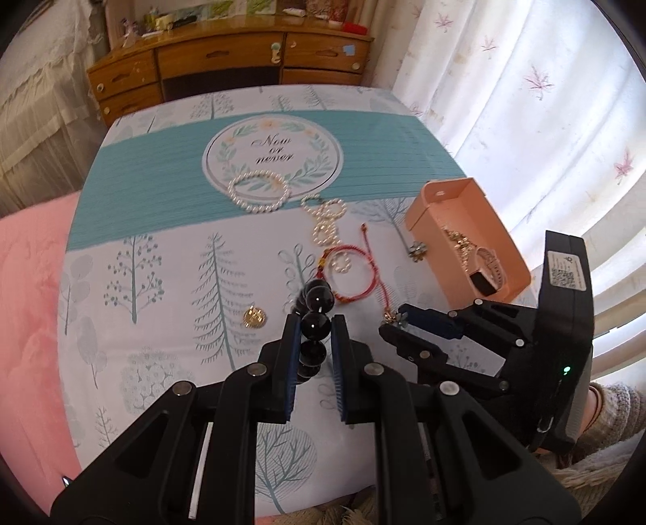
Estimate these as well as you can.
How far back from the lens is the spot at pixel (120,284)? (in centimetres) 21.3
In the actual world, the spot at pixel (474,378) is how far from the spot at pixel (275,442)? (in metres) 0.170
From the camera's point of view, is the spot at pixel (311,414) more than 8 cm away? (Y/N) Y
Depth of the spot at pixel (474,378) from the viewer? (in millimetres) 117
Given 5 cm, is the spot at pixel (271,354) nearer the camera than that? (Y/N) N
